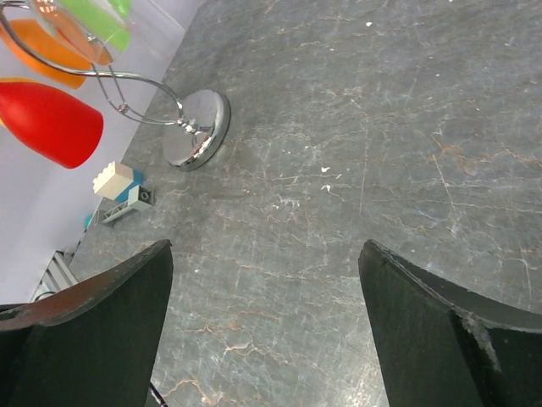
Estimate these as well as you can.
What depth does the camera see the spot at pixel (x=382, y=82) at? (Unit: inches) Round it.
about 17 in

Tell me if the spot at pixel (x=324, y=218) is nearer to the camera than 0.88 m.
yes

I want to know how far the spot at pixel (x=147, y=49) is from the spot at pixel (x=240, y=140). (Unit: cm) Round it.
about 43 cm

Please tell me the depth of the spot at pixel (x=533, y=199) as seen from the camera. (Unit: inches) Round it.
about 12 in

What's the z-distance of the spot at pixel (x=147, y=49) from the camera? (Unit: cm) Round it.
about 81 cm

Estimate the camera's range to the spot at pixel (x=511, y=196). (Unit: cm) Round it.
about 30 cm

